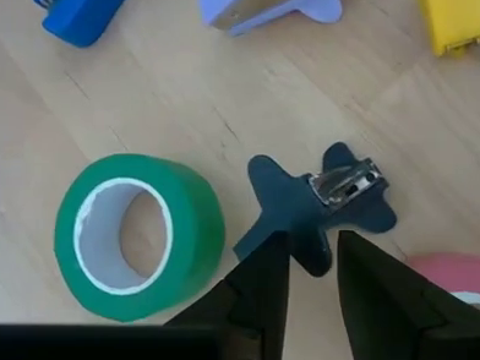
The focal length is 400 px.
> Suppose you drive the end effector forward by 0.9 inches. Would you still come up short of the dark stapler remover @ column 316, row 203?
no
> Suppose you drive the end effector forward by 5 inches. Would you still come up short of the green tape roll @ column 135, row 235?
no
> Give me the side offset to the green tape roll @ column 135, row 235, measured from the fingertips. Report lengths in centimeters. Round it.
It comes to 7 centimeters to the left.
